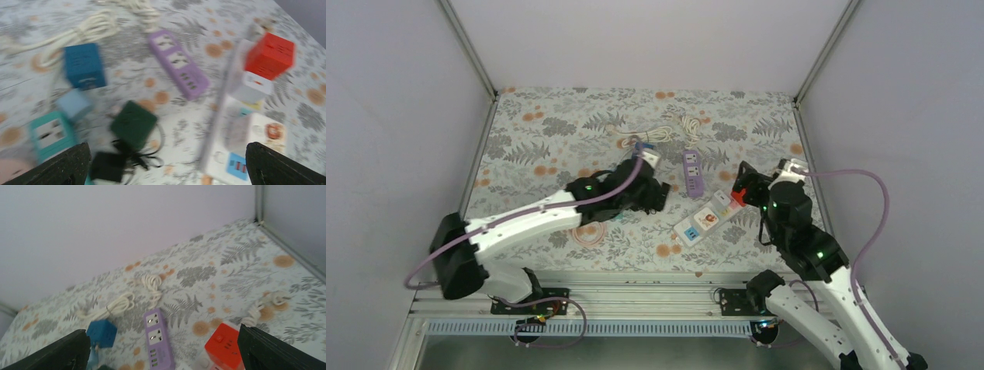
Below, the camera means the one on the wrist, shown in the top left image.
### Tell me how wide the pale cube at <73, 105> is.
42 mm

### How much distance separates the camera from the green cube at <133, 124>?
243 mm

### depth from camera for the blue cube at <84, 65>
268 mm

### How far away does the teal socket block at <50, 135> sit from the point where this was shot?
247 mm

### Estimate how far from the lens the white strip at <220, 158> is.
264 mm

